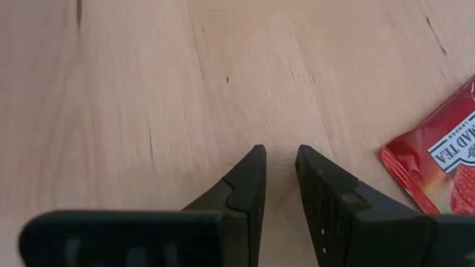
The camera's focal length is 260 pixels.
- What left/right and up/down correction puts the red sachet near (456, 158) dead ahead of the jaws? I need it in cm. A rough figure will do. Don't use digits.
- right by seven centimetres, then up by one centimetre
